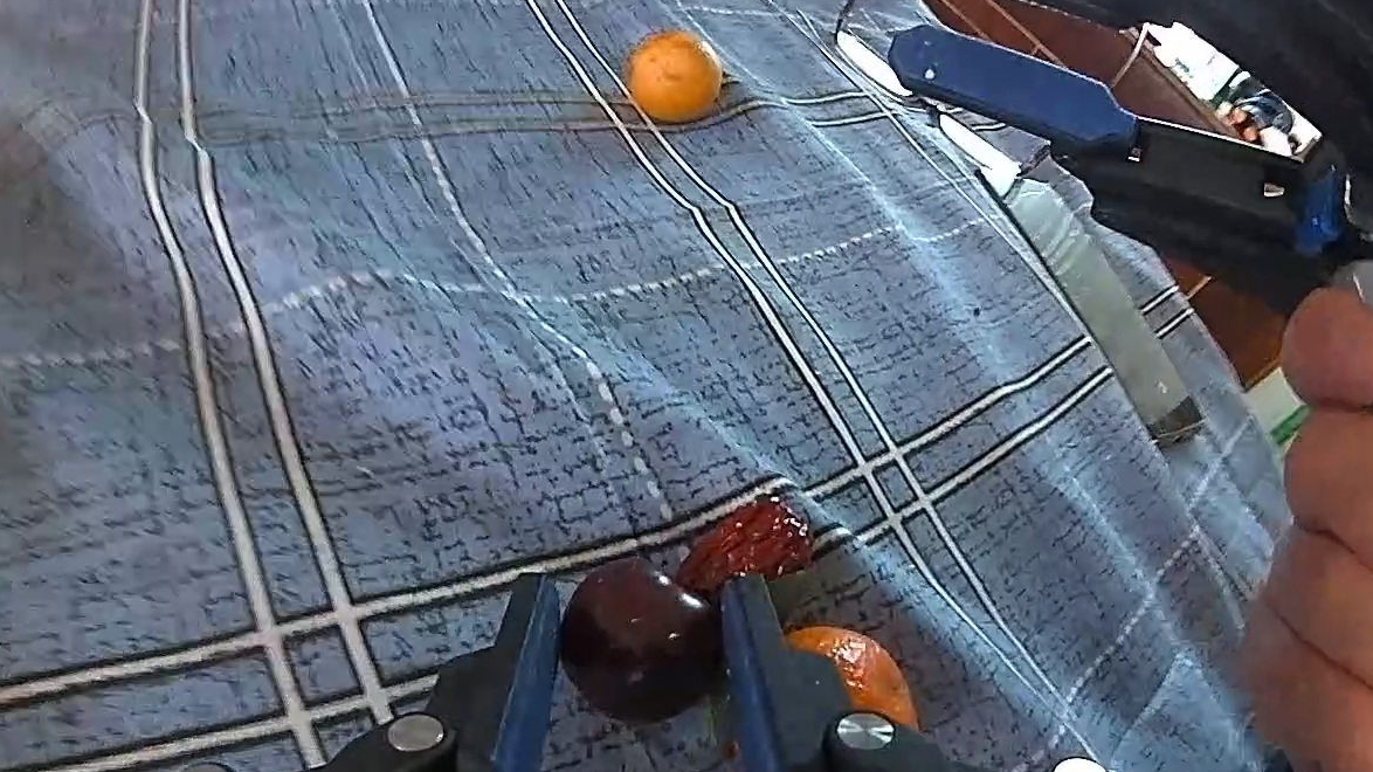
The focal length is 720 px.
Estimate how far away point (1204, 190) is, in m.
0.122
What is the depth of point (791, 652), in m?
0.096
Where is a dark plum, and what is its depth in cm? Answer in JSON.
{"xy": [640, 654], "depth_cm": 11.3}
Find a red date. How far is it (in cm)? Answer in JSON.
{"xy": [752, 537], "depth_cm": 14.3}
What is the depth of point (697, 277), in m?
0.203
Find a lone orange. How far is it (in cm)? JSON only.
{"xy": [673, 75], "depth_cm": 23.1}
